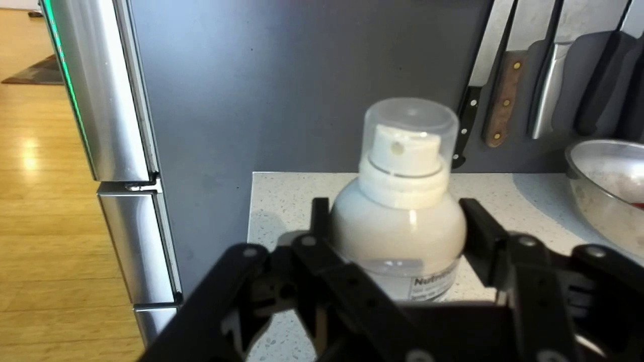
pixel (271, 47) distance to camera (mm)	393
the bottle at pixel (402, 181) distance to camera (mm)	138
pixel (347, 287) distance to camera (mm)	93
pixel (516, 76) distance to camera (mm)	425
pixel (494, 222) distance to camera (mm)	139
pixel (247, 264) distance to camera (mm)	109
